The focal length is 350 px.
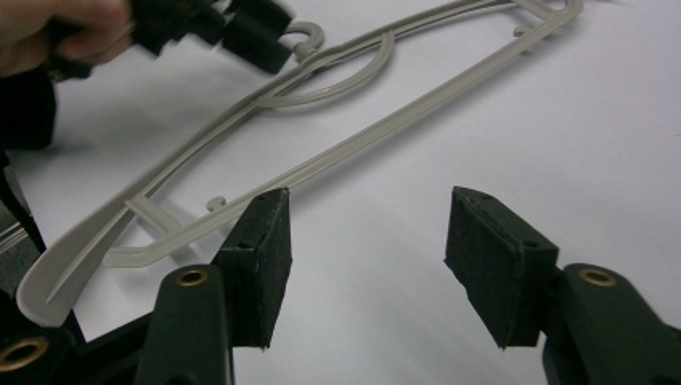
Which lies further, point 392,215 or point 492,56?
point 492,56

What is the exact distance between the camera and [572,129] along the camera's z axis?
0.627 feet

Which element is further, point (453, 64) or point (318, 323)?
point (453, 64)

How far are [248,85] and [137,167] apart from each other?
0.331 feet

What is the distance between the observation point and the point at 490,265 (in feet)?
0.257

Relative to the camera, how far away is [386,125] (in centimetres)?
21.7

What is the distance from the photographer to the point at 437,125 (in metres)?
0.210

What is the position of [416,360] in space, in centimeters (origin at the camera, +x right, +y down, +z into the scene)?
(2.9, 6.5, 13.3)

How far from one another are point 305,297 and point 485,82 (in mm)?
177

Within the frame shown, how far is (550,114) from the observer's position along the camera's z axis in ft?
0.656

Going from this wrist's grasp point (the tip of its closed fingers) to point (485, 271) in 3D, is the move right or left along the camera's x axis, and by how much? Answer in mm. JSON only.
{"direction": "right", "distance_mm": 25}

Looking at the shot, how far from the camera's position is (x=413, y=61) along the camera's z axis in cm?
25.5

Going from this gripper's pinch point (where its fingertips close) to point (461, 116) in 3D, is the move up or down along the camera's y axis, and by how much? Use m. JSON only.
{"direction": "up", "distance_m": 0.053}

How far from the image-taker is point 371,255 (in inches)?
6.49

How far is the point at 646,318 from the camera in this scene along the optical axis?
0.180ft

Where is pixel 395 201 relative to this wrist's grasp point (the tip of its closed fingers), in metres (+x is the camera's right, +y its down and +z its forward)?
(0.020, -0.002, 0.069)

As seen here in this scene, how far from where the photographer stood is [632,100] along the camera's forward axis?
19.6 centimetres

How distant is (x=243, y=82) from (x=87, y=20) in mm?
112

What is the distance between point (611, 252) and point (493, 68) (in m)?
0.139

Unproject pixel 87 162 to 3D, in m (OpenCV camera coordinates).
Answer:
(-0.182, -0.021, 0.250)

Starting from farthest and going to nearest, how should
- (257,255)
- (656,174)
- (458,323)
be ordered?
(656,174) → (458,323) → (257,255)

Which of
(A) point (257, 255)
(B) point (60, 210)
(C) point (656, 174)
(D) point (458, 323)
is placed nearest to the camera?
(A) point (257, 255)

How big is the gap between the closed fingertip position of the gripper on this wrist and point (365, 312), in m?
0.058

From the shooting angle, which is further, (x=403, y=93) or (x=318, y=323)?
(x=403, y=93)

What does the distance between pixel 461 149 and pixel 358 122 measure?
0.066 meters

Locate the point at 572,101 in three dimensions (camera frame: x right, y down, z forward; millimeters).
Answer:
(136, -53, 203)

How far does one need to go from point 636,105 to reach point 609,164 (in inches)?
2.02
